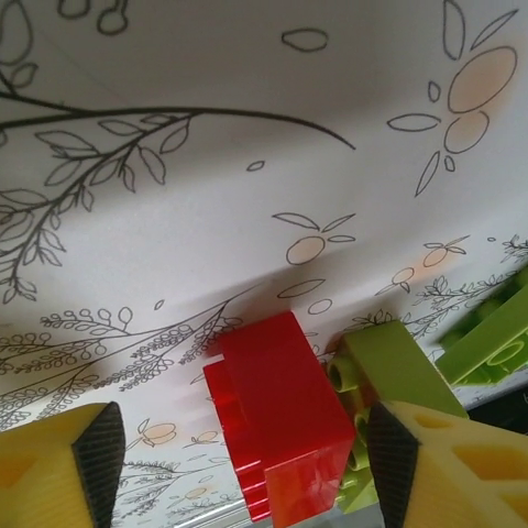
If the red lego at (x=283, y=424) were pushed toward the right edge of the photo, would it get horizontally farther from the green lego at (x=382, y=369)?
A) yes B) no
B) no
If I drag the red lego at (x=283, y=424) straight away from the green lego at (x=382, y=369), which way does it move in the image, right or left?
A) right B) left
B) left
